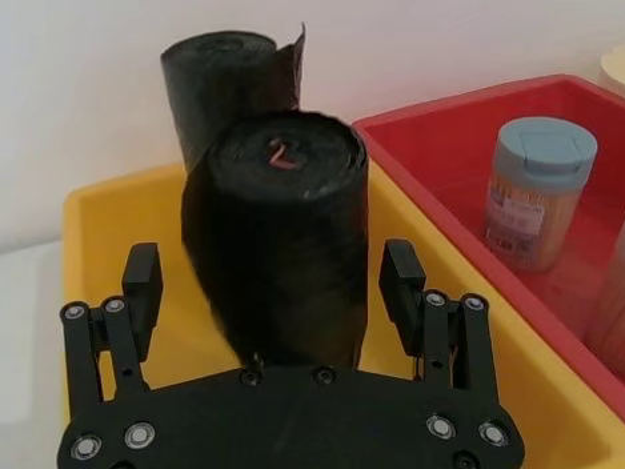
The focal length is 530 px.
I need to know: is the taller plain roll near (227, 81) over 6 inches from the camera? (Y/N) Y
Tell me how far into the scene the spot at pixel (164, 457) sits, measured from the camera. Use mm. It's roughly 101 millimetres from the lens.
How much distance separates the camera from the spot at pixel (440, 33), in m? Close to 0.405 metres.
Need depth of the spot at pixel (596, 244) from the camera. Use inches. The depth is 15.0 inches.
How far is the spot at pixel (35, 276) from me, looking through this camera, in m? Somewhere near 0.349 metres.
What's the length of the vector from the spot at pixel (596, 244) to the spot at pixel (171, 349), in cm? Straight line: 29.6 centimetres.
